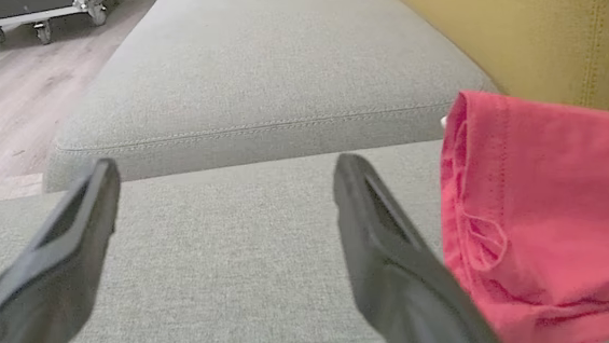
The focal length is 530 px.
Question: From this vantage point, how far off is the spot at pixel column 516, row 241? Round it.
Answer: roughly 23 centimetres

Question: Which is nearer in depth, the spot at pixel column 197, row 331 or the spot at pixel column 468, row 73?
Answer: the spot at pixel column 197, row 331

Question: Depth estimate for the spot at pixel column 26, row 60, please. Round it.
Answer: roughly 223 centimetres

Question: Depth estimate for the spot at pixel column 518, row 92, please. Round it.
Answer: roughly 64 centimetres

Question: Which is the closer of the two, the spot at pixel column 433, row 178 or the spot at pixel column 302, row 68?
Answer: the spot at pixel column 433, row 178

